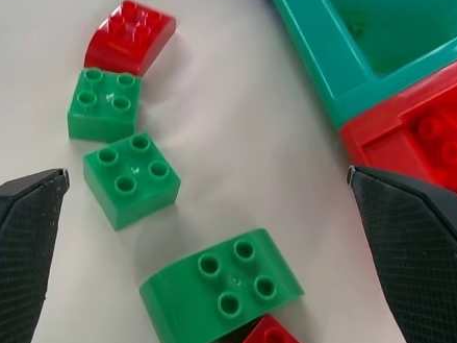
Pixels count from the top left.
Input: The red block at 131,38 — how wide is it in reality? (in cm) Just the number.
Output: 3.4
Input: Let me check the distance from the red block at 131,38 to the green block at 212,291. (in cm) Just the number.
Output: 13.8
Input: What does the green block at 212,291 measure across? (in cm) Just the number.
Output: 2.9
